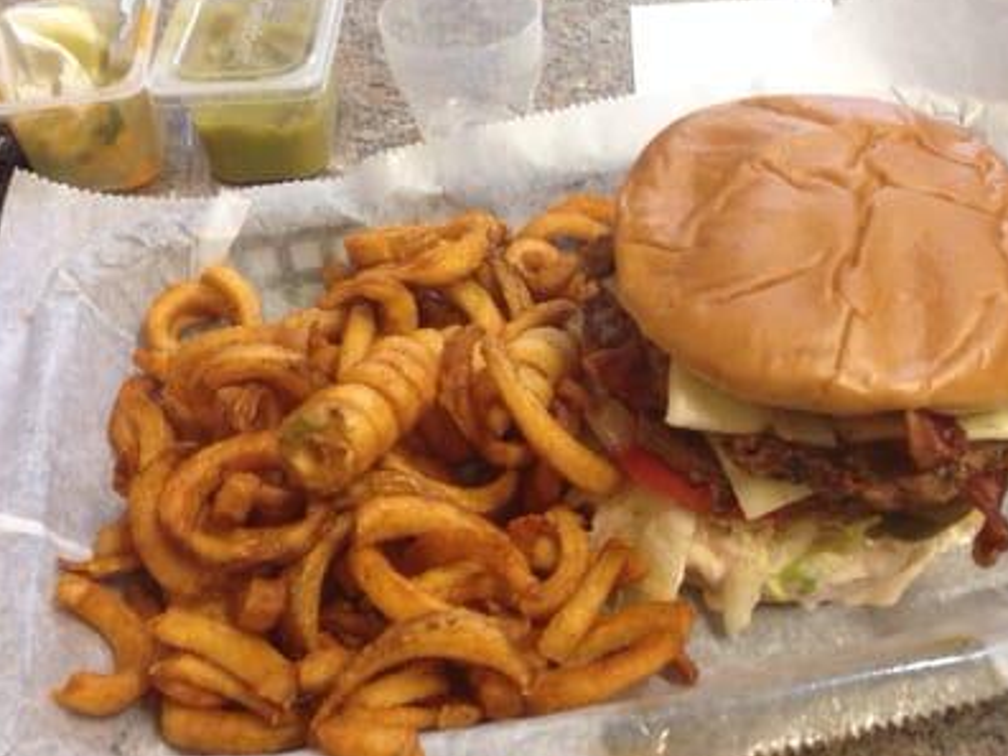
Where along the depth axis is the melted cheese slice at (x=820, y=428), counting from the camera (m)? about 0.495 meters
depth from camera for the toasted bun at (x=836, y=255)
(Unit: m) about 0.494 meters
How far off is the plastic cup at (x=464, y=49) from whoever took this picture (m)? about 0.684 meters
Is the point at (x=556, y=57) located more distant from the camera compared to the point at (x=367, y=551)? yes
